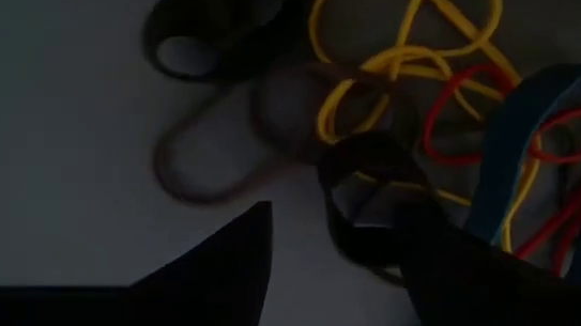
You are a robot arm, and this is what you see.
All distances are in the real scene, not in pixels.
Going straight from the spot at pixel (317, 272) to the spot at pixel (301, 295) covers 0.013 meters.
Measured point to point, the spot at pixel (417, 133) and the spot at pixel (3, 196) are 0.151 meters apart.
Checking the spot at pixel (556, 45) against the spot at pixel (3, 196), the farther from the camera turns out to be the spot at pixel (3, 196).
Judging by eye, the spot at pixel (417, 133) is 0.115 meters from the camera.
